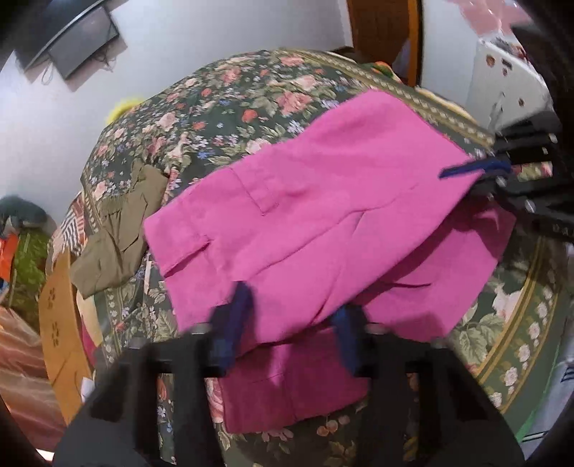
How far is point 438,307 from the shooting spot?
0.10 meters

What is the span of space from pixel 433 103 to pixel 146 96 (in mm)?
1432

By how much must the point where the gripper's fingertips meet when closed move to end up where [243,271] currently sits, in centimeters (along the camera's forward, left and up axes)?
(0.2, 2.7, 1.1)

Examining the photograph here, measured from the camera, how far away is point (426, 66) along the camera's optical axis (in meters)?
0.83

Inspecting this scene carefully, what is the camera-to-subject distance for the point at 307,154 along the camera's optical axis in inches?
7.65

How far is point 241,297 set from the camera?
103 mm

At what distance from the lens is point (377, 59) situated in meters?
1.50

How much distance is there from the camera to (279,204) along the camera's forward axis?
0.531 ft

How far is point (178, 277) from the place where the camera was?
0.467ft

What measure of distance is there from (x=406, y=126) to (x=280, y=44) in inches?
69.32

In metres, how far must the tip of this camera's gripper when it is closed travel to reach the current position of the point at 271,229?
0.04

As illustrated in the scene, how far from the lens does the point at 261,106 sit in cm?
30.8

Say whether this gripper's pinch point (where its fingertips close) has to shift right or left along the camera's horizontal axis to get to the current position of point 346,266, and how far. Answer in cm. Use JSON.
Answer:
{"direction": "right", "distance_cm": 3.2}

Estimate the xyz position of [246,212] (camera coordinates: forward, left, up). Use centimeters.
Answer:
(16.1, 3.1, 1.5)

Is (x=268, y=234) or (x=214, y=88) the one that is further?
(x=214, y=88)

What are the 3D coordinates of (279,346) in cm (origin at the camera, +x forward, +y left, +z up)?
(10.7, 0.4, -6.1)

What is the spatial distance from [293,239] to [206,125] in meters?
0.28

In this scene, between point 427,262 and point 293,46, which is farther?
point 293,46

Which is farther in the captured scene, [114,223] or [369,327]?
[114,223]

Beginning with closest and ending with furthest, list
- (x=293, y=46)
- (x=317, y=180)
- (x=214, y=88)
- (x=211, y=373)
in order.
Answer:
(x=211, y=373), (x=317, y=180), (x=214, y=88), (x=293, y=46)

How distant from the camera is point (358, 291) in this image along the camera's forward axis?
10.7cm

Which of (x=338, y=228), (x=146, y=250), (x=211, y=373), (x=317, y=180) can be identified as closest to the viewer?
(x=211, y=373)

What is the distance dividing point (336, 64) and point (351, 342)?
19.75 inches

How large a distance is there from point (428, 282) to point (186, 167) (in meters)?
0.28

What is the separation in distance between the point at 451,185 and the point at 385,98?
17.8cm

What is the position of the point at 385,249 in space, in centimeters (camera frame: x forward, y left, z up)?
(11.3, -5.4, -1.0)

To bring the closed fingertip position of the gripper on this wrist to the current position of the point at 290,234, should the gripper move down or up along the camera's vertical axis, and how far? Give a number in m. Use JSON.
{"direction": "up", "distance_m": 0.033}
